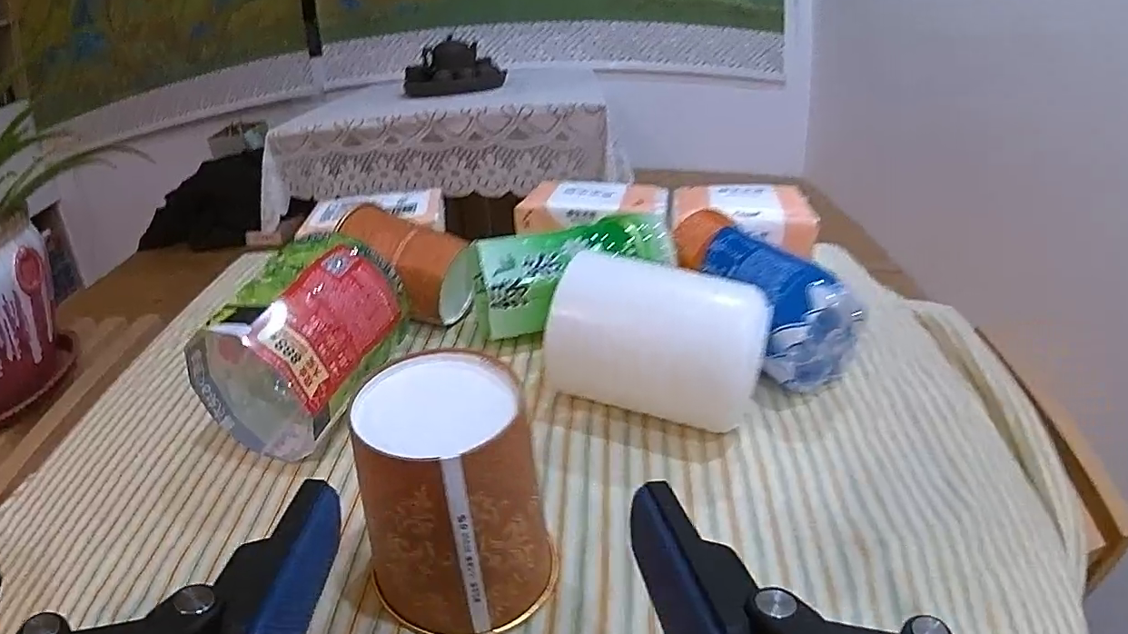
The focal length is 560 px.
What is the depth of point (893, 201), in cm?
105.8
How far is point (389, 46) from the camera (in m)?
1.587
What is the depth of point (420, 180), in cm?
110.0
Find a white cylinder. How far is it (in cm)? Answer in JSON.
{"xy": [669, 342], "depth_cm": 23.3}
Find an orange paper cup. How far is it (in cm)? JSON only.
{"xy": [462, 552], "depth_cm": 15.9}
